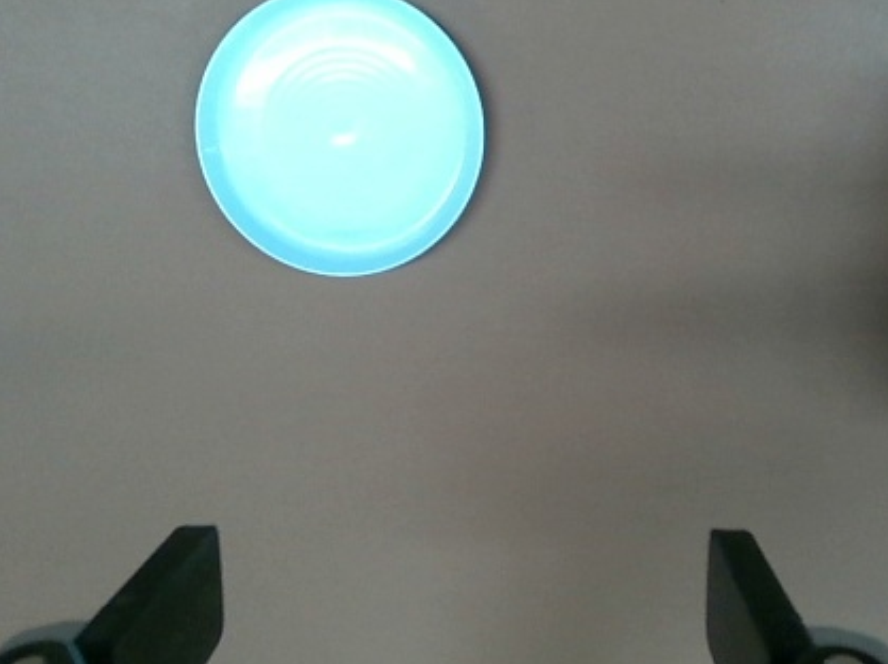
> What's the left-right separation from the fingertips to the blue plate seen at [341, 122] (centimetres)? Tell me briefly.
10.4 centimetres left.
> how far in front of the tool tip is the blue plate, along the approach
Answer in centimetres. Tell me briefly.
38.9 centimetres.
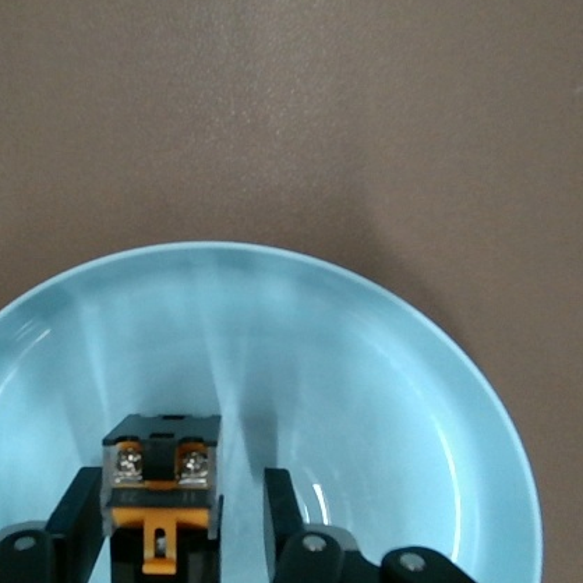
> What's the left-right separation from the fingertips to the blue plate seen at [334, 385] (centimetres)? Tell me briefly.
4.5 centimetres right.
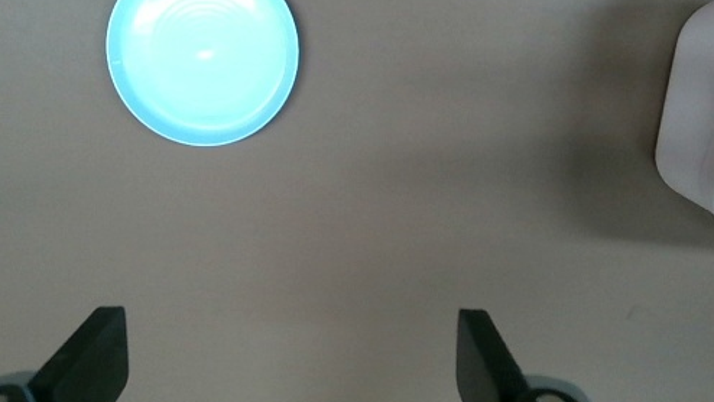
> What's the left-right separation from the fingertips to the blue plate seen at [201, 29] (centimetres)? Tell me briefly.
11.3 centimetres left.
